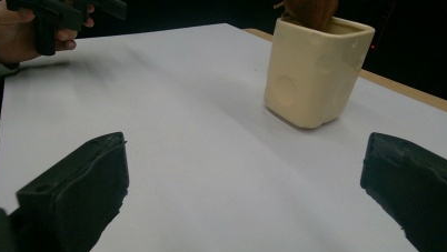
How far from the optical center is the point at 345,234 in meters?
0.175

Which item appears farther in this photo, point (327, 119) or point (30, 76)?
point (30, 76)

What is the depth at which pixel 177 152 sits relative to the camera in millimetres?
240

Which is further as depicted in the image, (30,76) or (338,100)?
(30,76)

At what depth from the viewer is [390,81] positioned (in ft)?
1.505

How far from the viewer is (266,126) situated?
0.928ft

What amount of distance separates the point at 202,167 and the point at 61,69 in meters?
0.313

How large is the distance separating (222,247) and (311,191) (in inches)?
3.58

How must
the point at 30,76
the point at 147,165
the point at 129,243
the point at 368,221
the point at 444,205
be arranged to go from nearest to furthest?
the point at 444,205 → the point at 129,243 → the point at 368,221 → the point at 147,165 → the point at 30,76

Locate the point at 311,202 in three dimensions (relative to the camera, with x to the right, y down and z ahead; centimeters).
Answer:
(7.2, 6.3, 19.7)

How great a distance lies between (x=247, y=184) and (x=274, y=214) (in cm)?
3.5

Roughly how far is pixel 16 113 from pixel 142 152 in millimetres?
174

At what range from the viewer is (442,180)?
0.201 feet

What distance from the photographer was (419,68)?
137.0 cm

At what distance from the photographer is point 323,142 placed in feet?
0.863

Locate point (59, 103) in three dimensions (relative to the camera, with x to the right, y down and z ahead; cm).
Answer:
(-20.7, -2.8, 30.2)

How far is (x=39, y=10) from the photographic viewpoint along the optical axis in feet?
0.980
